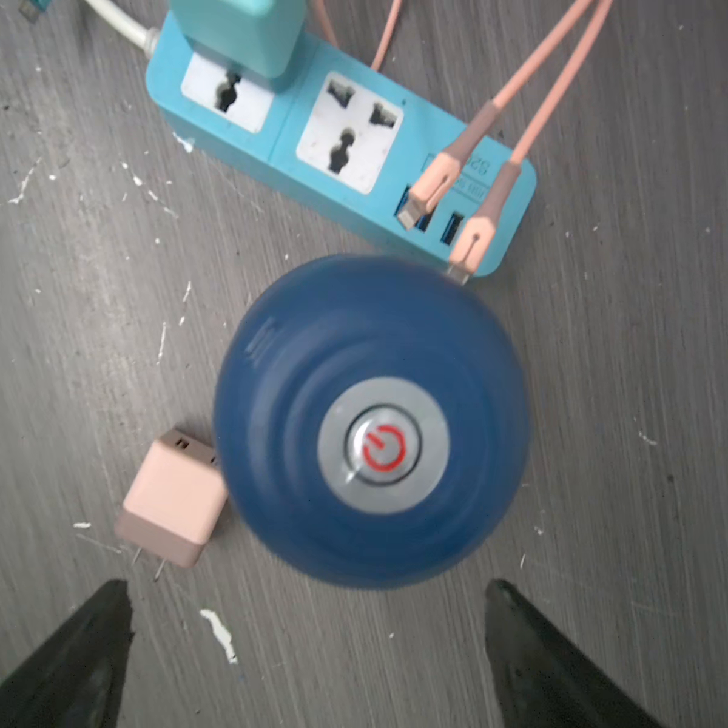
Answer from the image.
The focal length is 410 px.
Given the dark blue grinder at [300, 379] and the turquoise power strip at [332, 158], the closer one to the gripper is the dark blue grinder.
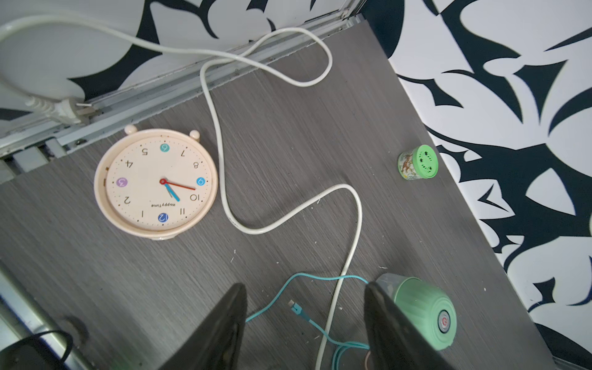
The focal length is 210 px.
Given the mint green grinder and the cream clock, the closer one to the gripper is the cream clock.
